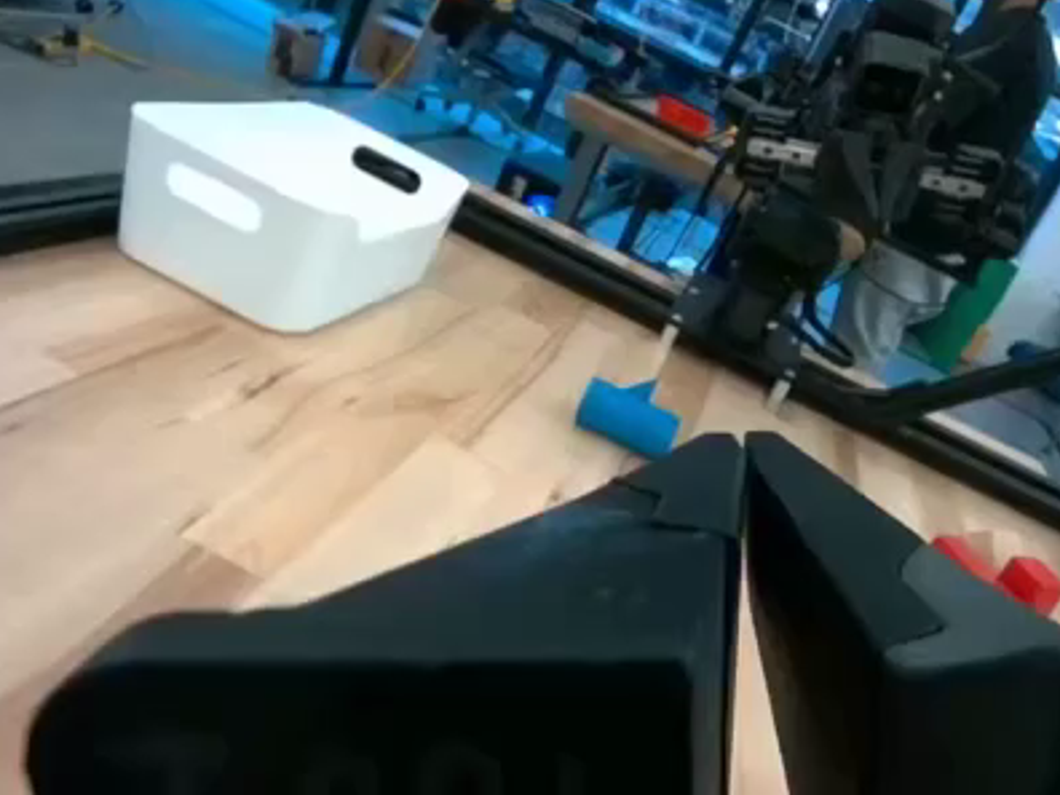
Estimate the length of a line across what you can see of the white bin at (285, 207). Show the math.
Real size ~ 19.2 cm
Edges: (130, 133), (419, 278)
Size in the image = sqrt((419 - 130)**2 + (278 - 133)**2) = 323 px
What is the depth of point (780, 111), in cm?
60.4
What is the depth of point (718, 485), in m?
0.09
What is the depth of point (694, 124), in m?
2.26
